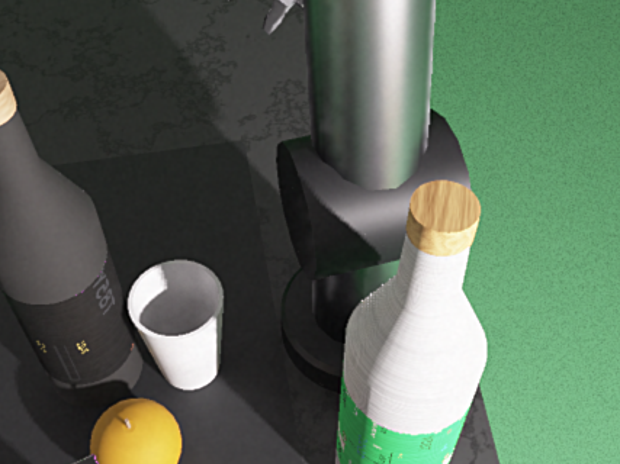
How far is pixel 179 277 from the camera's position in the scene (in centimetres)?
58.9

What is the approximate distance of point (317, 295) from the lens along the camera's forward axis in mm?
589

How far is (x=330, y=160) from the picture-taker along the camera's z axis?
0.470m

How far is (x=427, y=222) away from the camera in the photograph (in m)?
0.340

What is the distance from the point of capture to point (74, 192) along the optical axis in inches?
18.62

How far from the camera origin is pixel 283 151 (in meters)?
0.500

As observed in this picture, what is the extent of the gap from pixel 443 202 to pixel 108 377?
33.7 cm

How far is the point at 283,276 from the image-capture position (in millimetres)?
688

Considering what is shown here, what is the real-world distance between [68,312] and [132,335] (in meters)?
0.099

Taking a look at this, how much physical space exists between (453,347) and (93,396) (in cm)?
31.4

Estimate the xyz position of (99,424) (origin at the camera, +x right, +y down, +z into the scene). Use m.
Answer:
(-0.149, 0.137, 0.544)

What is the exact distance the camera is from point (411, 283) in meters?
0.373

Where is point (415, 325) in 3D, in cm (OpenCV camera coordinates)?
(5.2, 4.6, 39.0)

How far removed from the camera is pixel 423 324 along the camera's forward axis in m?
0.389

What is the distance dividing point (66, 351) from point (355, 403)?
214 mm

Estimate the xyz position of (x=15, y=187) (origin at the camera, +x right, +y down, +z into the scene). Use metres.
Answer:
(-0.168, -0.025, 0.433)

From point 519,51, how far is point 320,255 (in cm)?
167.6
